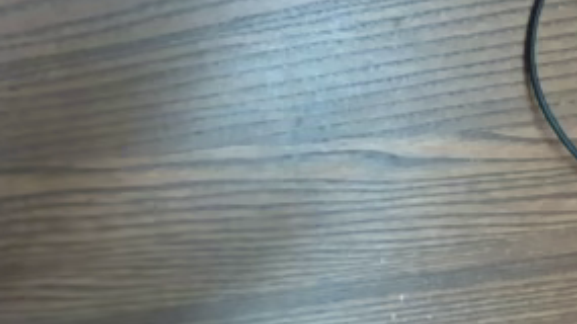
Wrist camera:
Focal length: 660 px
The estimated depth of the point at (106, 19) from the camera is 0.315 m.
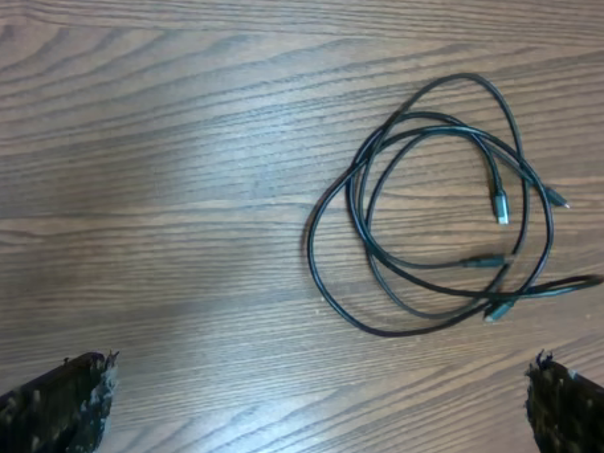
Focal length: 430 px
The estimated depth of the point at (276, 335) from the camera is 0.342 m.
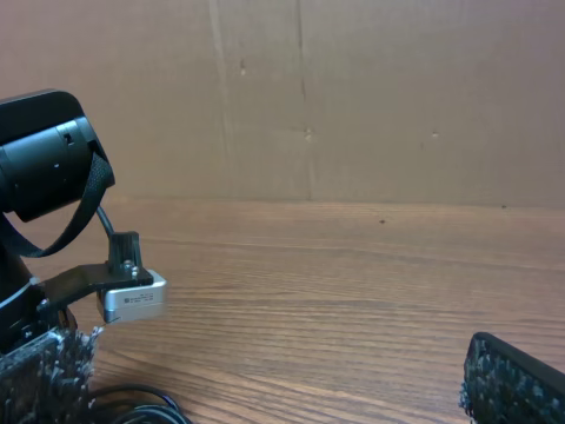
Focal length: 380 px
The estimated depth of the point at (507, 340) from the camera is 0.333 m.
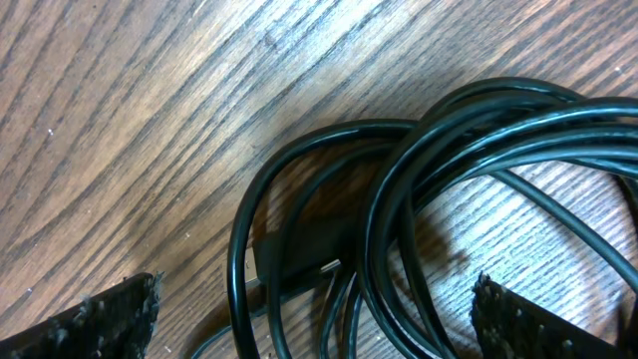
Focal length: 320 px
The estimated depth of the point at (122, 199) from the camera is 0.111 m.
